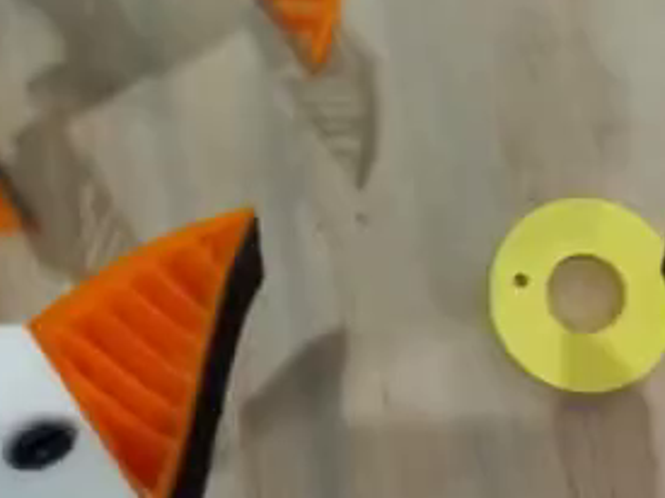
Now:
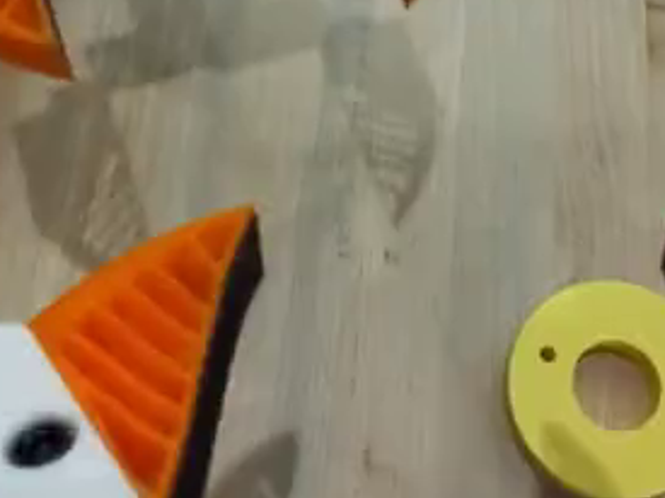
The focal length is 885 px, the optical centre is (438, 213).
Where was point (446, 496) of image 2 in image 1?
[458, 417]
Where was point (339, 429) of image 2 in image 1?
[356, 383]
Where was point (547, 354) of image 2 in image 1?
[520, 280]
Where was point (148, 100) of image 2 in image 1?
[103, 120]
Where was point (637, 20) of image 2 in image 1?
out of view
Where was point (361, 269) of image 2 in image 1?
[339, 237]
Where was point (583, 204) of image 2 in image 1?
[525, 125]
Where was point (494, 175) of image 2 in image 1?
[438, 117]
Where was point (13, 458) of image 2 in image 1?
on the gripper
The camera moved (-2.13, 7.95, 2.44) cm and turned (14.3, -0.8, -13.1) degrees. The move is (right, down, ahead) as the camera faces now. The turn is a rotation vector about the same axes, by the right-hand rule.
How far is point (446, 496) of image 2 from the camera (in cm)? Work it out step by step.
In image 1: (458, 417)
Lens distortion: small
Corrected for the turn = (458, 417) rotated by (-14.3, 0.8, 13.1) degrees = (395, 668)
Shift in y = 668 - 496 = 172 px
Pixels from centre = 668 - 213 = 455 px
Depth = (focal length * move down - pixels from centre * move ahead) / shift = (885 * 7.95 - 455 * 2.44) / 172 = (7035.75 - 1110.2) / 172 = 5925.55 / 172 = 34.5 cm
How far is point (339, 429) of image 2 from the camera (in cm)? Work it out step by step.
In image 1: (356, 383)
Lens distortion: small
Corrected for the turn = (356, 383) rotated by (-14.3, 0.8, 13.1) degrees = (296, 602)
Shift in y = 602 - 429 = 173 px
Pixels from centre = 602 - 213 = 389 px
Depth = (focal length * move down - pixels from centre * move ahead) / shift = (885 * 7.95 - 389 * 2.44) / 173 = (7035.75 - 949.16) / 173 = 6086.59 / 173 = 35.2 cm
